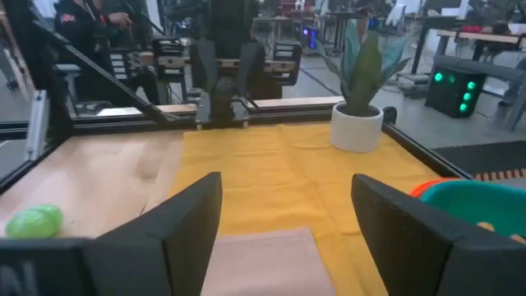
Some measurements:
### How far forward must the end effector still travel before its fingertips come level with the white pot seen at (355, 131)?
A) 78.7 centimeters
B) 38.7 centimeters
B) 38.7 centimeters

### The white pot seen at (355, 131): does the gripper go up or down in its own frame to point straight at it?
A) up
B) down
B) down

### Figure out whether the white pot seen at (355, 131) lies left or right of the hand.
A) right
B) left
A) right

